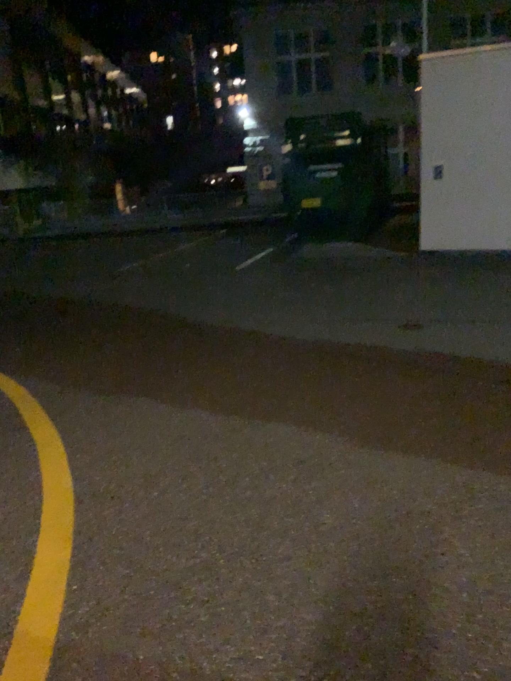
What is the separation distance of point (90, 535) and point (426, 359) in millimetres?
3232

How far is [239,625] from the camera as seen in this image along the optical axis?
201 centimetres

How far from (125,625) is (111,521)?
2.39 ft

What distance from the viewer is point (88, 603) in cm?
217

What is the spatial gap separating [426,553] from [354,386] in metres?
2.11

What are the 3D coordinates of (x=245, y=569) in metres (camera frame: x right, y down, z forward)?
(-0.04, 0.96, 2.30)

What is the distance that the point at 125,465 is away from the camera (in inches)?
130

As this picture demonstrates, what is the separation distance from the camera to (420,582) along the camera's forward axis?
2152mm

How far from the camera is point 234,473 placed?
312 cm

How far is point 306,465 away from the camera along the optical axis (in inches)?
124

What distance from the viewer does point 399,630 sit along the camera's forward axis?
1.93 metres

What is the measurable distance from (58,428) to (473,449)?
2.70m

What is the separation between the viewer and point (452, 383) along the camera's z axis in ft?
14.0

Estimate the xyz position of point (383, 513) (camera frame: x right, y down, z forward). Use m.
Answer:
(0.60, 0.84, 2.63)

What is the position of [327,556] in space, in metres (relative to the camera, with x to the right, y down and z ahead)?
(0.30, 0.92, 2.35)

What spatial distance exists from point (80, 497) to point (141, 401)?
4.54 feet

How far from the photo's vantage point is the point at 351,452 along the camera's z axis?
10.8ft

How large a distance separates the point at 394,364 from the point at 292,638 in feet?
10.4

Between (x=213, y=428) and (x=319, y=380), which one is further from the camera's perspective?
(x=319, y=380)
